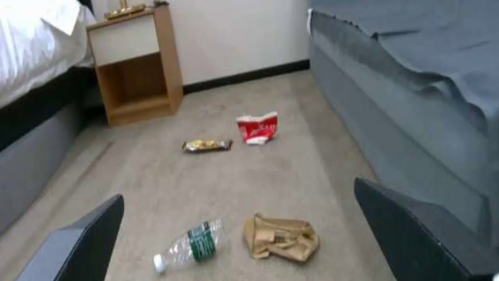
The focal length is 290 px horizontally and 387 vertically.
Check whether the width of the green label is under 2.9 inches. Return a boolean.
true
